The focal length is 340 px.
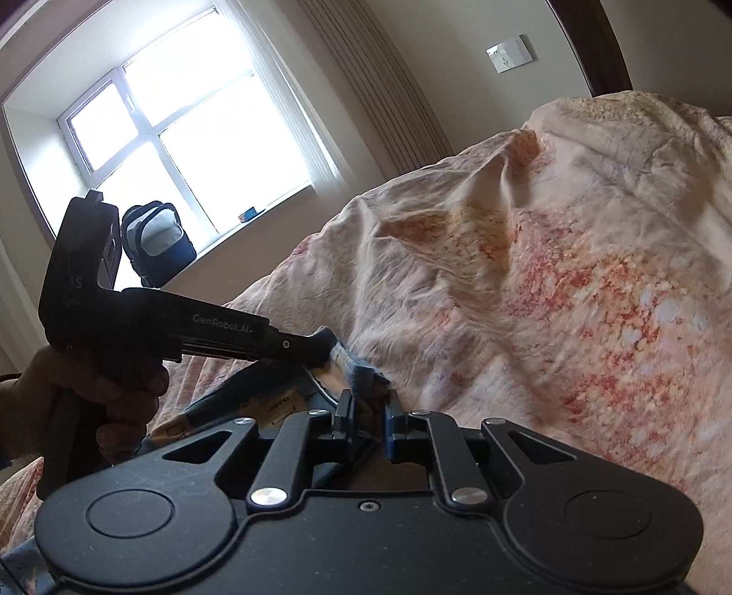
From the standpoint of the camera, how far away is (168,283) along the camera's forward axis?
4.711ft

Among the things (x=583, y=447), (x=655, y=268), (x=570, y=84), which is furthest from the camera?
(x=570, y=84)

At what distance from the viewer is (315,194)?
1.46 meters

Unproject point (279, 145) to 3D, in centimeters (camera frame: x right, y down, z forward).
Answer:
(-57.1, -107.0, 193.5)

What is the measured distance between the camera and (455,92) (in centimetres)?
107.9

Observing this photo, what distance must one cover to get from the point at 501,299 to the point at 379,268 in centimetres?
9.6

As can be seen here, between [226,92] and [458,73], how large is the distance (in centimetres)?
155.8

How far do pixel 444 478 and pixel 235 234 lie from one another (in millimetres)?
1550

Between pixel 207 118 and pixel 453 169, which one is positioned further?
pixel 207 118

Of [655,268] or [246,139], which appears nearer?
[655,268]

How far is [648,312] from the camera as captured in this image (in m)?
0.12

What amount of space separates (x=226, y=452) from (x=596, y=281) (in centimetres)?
17.9

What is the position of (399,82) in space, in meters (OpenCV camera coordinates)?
(0.128, -1.002, 1.229)

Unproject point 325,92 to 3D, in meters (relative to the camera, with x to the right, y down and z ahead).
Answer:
(-0.181, -0.918, 1.193)

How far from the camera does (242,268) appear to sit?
148.9cm

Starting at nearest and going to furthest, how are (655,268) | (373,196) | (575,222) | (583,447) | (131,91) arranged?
1. (583,447)
2. (655,268)
3. (575,222)
4. (373,196)
5. (131,91)

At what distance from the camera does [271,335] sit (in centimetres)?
18.2

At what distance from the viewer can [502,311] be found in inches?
7.75

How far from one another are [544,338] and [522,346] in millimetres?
13

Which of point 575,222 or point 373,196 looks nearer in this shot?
point 575,222

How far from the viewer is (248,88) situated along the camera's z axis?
5.764 ft

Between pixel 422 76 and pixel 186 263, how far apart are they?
142.2cm

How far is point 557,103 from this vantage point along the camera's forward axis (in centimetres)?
36.1
